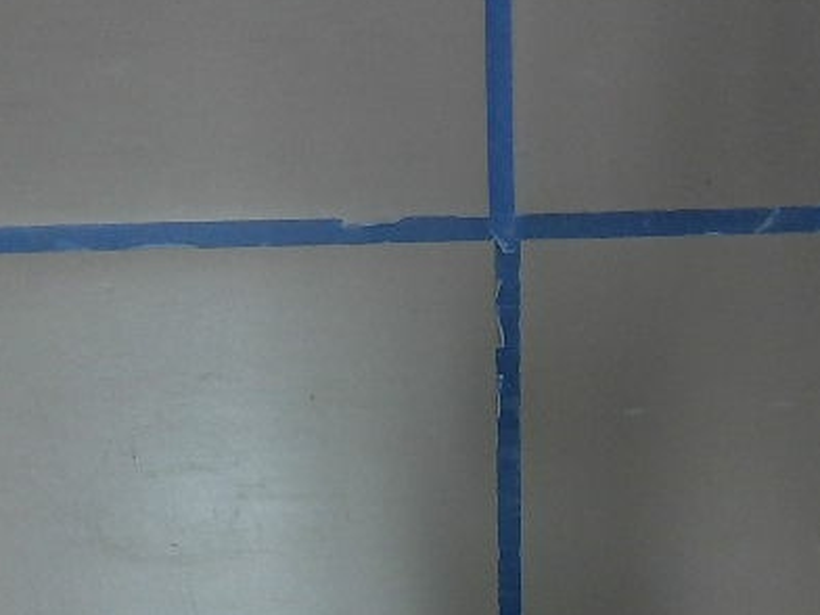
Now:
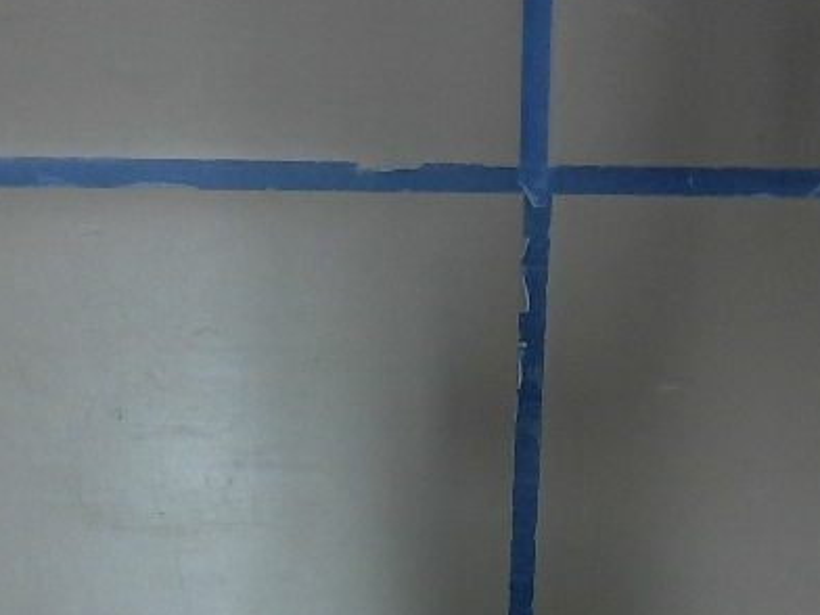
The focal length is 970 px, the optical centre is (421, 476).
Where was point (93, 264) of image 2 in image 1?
[106, 319]
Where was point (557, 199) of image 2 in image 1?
[525, 245]
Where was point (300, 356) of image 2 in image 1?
[297, 395]
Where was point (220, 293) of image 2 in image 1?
[222, 341]
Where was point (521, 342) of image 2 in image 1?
[498, 374]
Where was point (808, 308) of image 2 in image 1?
[762, 334]
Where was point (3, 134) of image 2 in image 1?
[23, 206]
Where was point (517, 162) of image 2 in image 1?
[487, 212]
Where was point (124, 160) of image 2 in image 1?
[132, 224]
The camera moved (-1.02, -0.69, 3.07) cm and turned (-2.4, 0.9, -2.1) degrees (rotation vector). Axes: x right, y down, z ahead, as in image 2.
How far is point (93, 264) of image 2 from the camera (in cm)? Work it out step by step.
Match in image 1: (106, 319)
Lens distortion: small
Without the rotation = (106, 319) rotated by (2.4, -0.9, 2.1) degrees = (93, 264)
Parallax in x = 93 - 93 = 0 px, too small to triangulate
Depth ≈ 35.0 cm
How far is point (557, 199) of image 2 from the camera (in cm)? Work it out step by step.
Match in image 1: (525, 245)
Lens distortion: small
Without the rotation = (525, 245) rotated by (2.4, -0.9, 2.1) degrees = (520, 206)
Parallax in x = 520 - 557 = -37 px
Pixels from centre = 520 - 421 = 99 px
Depth = (focal length * move right - pixels from centre * move ahead) / parallax = (970 * (-1.02) - 99 * 3.07) / (-37) = (-989.4 - 303.93) / (-37) = -1293.33 / (-37) = 35.0 cm
